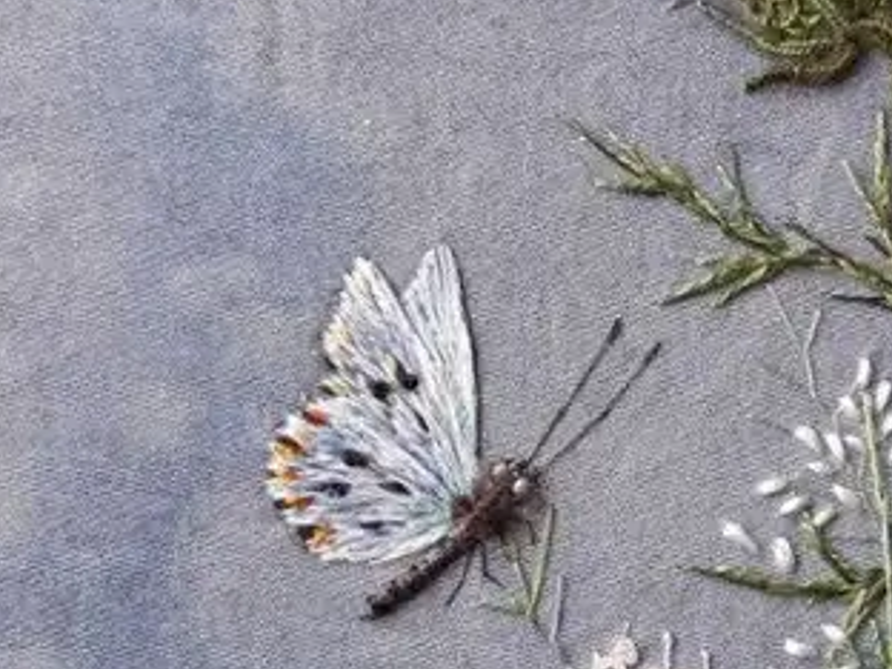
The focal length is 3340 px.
What's the end-to-end length of the butterfly body at pixel (470, 530)?
a) 3 cm
b) 2 cm
c) 6 cm
Answer: b
From the camera, how far is the butterfly body at pixel (470, 530)?
a) 6 cm
b) 10 cm
c) 16 cm
d) 27 cm
Answer: d
need width of the embroidered butterfly at pixel (407, 435)
a) 3 cm
b) 1 cm
Answer: a
please estimate depth for the embroidered butterfly at pixel (407, 435)
a) 17 cm
b) 27 cm
Answer: b
The butterfly body at pixel (470, 530) and the embroidered butterfly at pixel (407, 435): distance?
Answer: 1 cm
